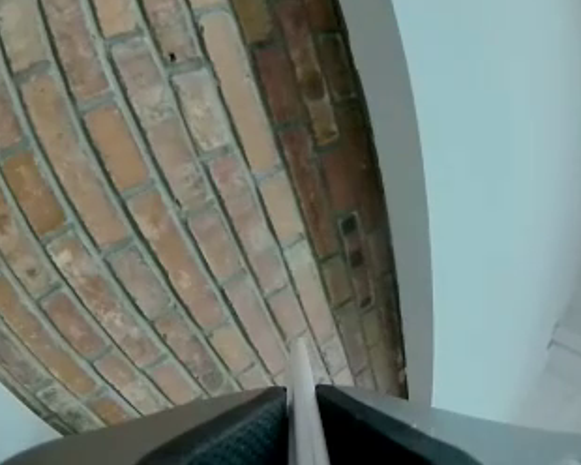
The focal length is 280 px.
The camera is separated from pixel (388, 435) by 6.3 centimeters.
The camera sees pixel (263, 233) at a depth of 44.3 centimeters.
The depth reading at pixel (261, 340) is 49.3 centimeters.
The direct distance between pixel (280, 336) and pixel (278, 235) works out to 20.0 centimeters.
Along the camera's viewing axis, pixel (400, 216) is 46.7 centimeters out.
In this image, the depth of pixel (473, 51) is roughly 34.9 centimeters.
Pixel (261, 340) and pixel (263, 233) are 20.2 centimeters apart.
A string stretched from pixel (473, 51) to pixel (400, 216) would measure 29.7 centimeters.
